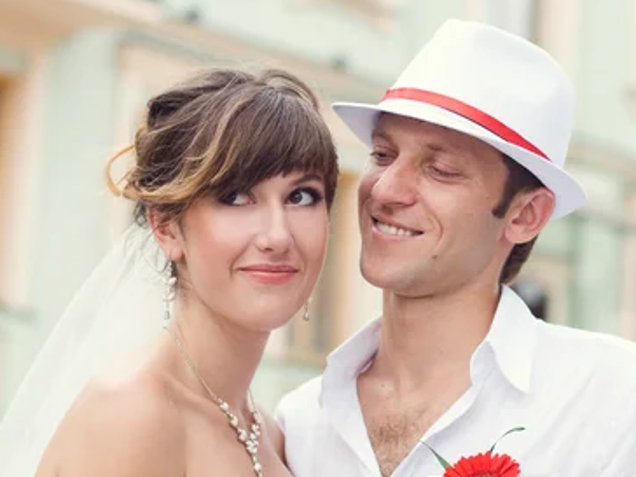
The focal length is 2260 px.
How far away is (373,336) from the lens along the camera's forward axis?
16.5 ft

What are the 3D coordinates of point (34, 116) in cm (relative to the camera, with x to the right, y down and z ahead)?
(-200, -86, 1594)

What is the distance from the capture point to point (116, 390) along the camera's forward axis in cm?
434

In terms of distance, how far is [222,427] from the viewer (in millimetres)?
4621

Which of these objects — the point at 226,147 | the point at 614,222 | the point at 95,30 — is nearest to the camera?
the point at 226,147

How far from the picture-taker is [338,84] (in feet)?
61.0

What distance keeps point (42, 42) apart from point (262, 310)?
11.7 meters

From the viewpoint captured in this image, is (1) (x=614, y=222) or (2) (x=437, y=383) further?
(1) (x=614, y=222)

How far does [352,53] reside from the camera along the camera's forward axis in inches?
740

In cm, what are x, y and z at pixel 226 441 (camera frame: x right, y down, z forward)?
(-19, 41, 461)

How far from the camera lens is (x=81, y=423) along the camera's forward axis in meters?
4.32

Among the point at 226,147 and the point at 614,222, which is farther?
the point at 614,222

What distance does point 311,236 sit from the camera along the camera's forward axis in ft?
15.2

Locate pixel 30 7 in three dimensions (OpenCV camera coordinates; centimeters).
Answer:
(-199, -160, 1565)

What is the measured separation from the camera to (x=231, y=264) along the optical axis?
15.0 feet

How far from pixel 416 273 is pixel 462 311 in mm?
151

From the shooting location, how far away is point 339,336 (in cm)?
1853

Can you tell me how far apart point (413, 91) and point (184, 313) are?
686mm

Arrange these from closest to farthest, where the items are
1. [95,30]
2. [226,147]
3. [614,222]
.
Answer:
[226,147], [95,30], [614,222]

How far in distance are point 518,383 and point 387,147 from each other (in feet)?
2.01

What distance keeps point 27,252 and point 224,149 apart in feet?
37.8

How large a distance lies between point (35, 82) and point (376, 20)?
13.1 ft

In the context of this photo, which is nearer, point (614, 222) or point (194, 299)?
point (194, 299)
